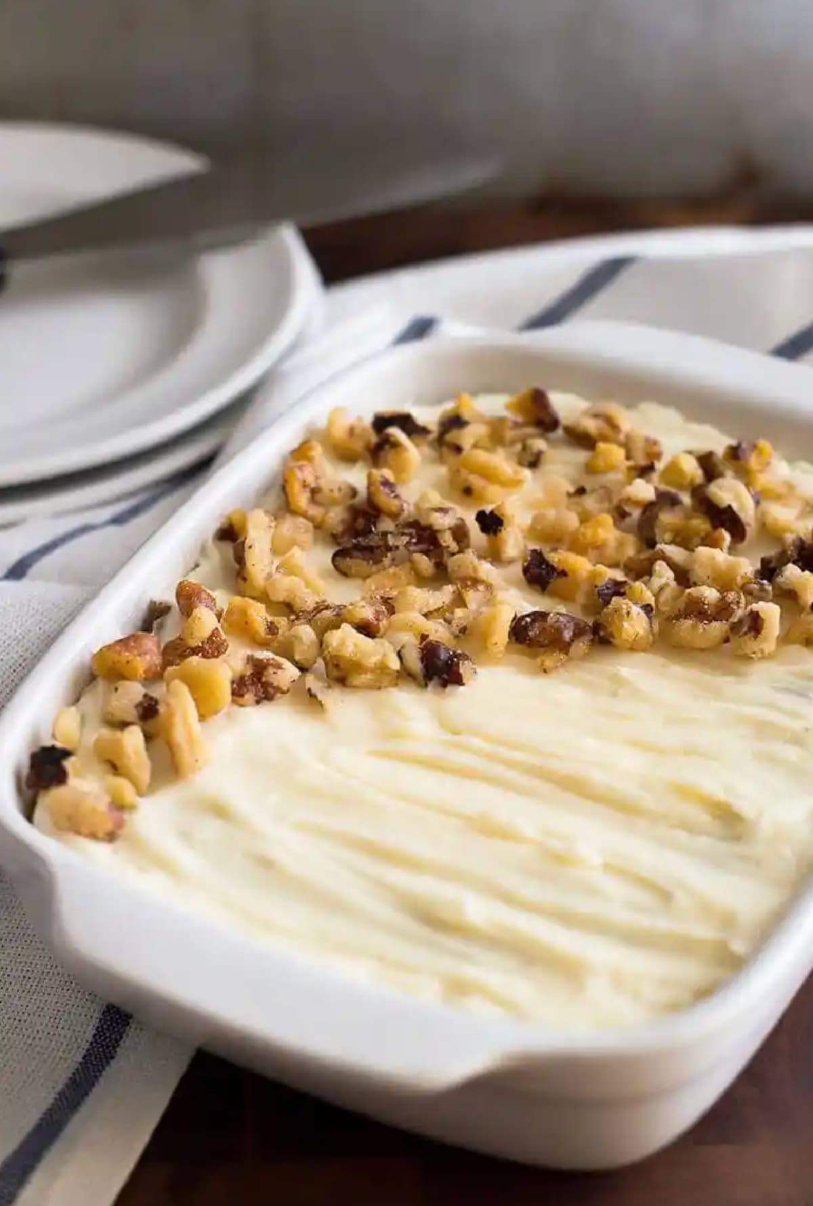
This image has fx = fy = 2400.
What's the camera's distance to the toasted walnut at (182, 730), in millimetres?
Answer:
About 446 mm from the camera.
